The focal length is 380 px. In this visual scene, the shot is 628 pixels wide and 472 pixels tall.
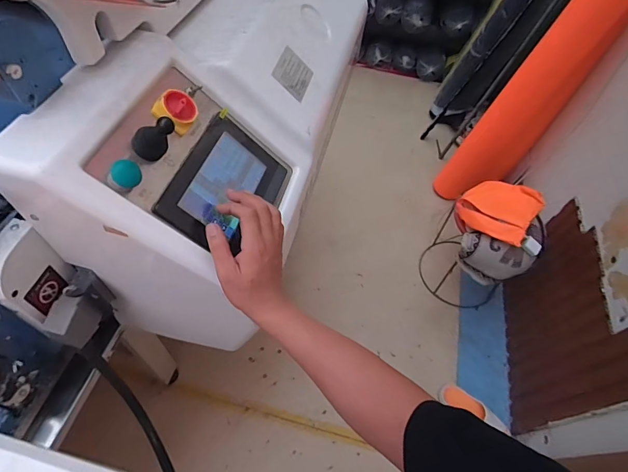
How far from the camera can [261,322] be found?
0.479 m

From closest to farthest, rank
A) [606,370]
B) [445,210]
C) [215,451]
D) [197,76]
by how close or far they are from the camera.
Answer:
1. [197,76]
2. [606,370]
3. [215,451]
4. [445,210]

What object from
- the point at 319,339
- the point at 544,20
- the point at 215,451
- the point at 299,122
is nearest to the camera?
the point at 319,339

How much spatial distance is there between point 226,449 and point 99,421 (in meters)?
0.434

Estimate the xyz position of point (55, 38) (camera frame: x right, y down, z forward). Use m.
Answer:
(-0.304, -0.231, 0.447)

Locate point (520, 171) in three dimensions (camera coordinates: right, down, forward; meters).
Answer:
(0.989, -0.307, 1.826)

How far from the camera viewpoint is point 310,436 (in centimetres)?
138.1

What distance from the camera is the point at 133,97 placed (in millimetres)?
488

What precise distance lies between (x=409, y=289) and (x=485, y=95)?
116.2 cm

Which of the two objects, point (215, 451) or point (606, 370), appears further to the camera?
point (215, 451)

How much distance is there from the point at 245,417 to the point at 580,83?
63.58 inches

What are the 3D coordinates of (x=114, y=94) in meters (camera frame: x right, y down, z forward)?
(-0.248, -0.176, 0.473)

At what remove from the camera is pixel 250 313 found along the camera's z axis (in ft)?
1.567

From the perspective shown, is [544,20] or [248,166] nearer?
[248,166]

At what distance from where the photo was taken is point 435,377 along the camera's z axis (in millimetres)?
1525

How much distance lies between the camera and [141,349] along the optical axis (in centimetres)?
134.5

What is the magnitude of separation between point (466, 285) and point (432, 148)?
2.926ft

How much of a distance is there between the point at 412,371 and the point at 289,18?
4.318 ft

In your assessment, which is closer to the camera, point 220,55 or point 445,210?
point 220,55

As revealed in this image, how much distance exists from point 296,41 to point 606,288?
113.9cm

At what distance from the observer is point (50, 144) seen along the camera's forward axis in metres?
0.407

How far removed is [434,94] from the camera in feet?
8.135

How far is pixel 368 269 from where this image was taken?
1.742m
